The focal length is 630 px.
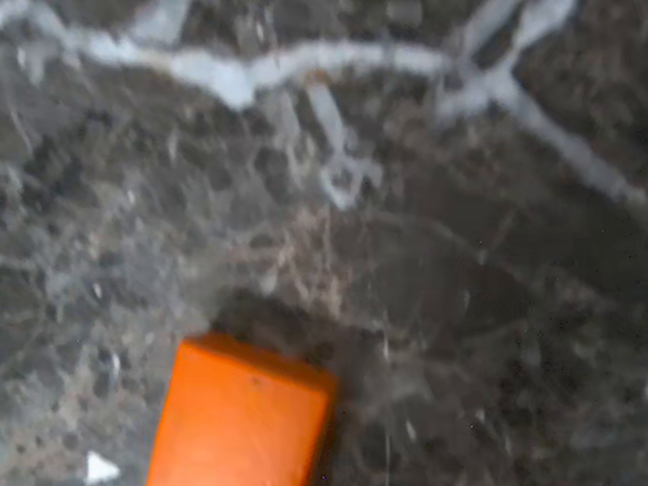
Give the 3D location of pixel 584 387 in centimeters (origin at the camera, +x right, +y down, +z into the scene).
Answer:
(4.8, 2.5, 11.0)

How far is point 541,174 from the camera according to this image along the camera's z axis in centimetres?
11.3

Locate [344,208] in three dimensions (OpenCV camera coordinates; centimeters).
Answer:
(0.4, -0.5, 12.0)

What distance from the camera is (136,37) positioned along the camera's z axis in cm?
12.7

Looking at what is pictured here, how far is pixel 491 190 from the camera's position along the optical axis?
0.115 metres

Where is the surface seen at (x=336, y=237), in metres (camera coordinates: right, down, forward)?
(0.003, 0.000, 0.120)

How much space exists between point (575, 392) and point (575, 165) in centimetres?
3.8

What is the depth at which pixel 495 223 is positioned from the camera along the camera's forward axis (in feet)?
0.375

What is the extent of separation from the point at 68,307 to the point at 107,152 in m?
0.030

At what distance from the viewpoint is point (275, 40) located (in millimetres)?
122

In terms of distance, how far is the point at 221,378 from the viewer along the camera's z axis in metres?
0.109

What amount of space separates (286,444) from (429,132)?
5.8cm

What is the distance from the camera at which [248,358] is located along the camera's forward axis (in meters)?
0.111

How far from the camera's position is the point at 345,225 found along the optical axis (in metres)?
0.120

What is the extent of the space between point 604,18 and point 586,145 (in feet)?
0.062

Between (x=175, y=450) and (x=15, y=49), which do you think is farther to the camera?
(x=15, y=49)

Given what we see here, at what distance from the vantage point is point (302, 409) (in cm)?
10.6

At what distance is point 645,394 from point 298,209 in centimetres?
7.1

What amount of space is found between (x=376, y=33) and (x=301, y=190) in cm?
2.8
